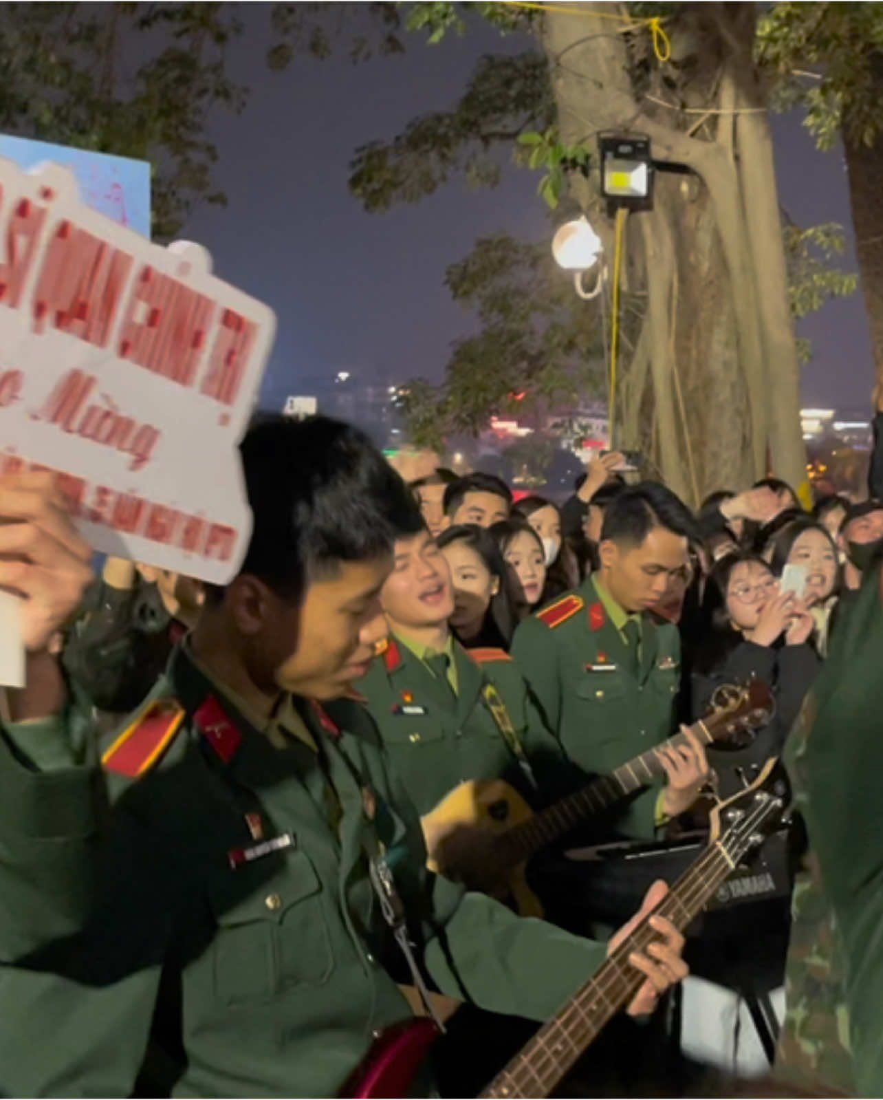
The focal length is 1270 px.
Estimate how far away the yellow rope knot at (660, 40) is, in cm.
828.9
